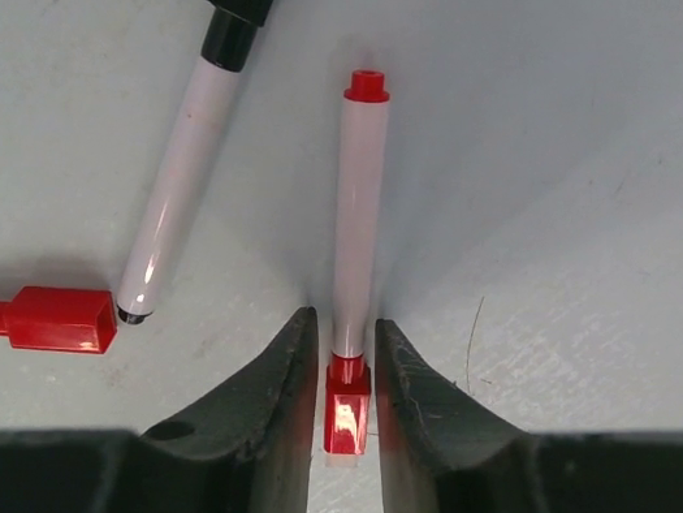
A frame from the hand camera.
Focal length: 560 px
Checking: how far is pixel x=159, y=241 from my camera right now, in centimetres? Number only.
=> 13.1
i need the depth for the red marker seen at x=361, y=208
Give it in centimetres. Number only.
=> 13.0
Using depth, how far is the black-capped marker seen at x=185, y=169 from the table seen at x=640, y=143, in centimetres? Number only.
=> 10.3
